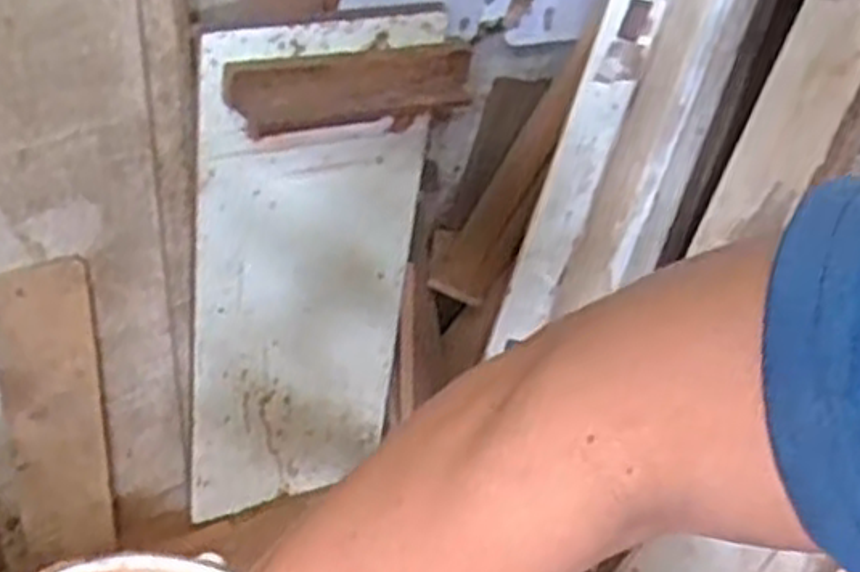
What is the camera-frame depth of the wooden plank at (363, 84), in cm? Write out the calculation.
Edge pixels: (226, 104), (469, 79)
Physical span parallel to the image plane ≈ 34.4 cm
Span in the image = √((469 − 226)² + (104 − 79)²) = 244 px
Focal length ≈ 1040 px
Distance from the camera = focal length × physical span ÷ span in the image = 1040 × 34.4 ÷ 244 = 146.6 cm
